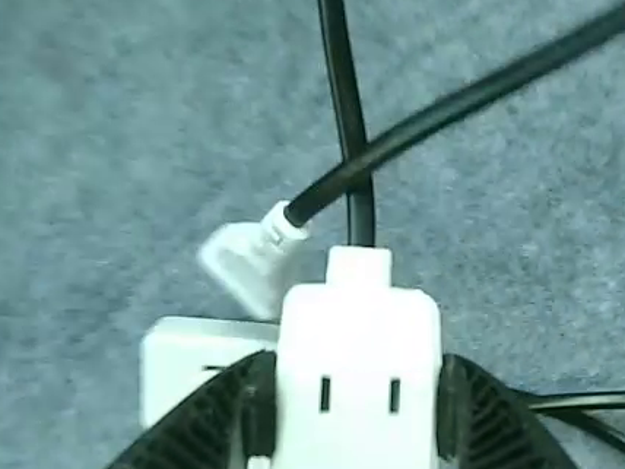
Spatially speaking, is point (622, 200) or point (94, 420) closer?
point (622, 200)

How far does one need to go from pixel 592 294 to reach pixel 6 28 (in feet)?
0.604

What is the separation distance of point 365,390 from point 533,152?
0.099 meters

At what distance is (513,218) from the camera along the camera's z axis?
18.8 cm

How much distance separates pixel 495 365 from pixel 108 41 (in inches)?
5.77

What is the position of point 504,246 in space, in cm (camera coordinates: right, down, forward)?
(5.6, 0.3, 19.0)

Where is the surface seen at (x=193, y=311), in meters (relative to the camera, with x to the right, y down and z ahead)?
(-0.036, 0.024, 0.203)

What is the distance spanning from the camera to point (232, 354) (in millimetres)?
182

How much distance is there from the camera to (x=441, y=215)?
0.625 ft

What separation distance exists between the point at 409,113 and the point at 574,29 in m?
0.050

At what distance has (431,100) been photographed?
18.5 centimetres

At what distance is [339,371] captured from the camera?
0.120 m

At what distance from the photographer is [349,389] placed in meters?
0.119

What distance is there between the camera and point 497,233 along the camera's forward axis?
0.622 feet

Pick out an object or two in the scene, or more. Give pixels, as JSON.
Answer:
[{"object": "crossing cables", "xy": [342, 81]}]

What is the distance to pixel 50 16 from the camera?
191 millimetres

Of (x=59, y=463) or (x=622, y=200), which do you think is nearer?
(x=622, y=200)
